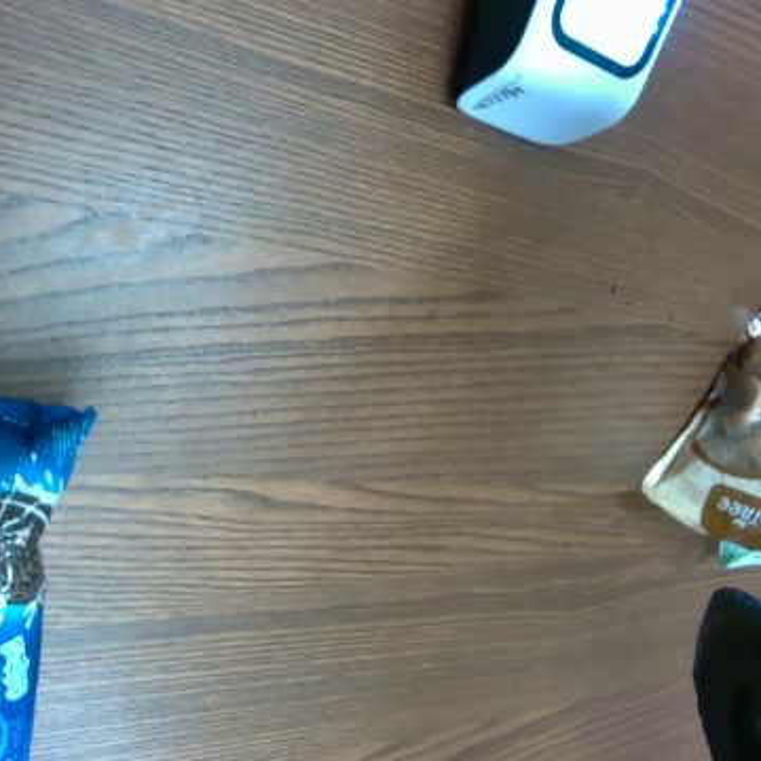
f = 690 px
What is the distance that the fingertips are from the blue Oreo pack?
Close to 21.5 cm.
Left or right of the claw is the white barcode scanner?
Looks like right.
What advance is still needed to bring the fingertips level with the white barcode scanner?
30.7 cm or so.
Which one, up or down in the camera frame, makes the tool point straight at the white barcode scanner?
Shift up, then it points at the white barcode scanner.
